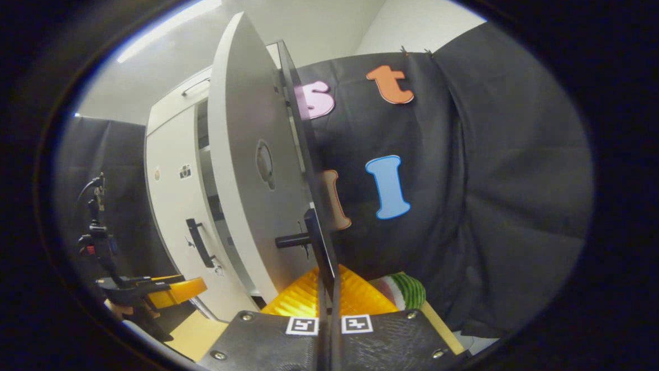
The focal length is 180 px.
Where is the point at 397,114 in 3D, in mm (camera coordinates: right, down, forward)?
(278, -334, 642)

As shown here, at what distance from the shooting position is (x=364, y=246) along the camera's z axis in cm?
65.8

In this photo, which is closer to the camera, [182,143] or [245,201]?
[245,201]

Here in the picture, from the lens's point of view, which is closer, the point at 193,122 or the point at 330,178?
the point at 193,122

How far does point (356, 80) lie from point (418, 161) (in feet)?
1.588

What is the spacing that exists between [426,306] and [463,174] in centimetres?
58.7

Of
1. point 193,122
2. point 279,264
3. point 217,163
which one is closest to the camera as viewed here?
point 217,163

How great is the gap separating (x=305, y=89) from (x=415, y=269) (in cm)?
101.5

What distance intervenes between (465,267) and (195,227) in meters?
1.004

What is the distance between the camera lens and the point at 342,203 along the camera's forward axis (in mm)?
661

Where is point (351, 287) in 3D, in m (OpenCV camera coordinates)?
(0.014, 0.075, 0.098)

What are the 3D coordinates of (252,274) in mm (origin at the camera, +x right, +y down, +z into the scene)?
(-49, 64, 93)

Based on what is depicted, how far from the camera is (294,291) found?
0.093 meters

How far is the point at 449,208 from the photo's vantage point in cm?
61.1

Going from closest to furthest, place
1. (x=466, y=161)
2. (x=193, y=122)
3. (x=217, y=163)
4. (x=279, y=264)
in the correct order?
(x=217, y=163)
(x=279, y=264)
(x=193, y=122)
(x=466, y=161)

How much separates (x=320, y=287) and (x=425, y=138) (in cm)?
72.0

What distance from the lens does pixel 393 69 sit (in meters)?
0.633

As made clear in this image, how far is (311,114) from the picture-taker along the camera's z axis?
64.8cm

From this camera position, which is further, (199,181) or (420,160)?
(420,160)

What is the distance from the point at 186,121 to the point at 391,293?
0.772 m

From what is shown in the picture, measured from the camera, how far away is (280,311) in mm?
71

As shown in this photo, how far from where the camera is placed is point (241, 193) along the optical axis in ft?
0.305

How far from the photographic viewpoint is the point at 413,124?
0.633 m
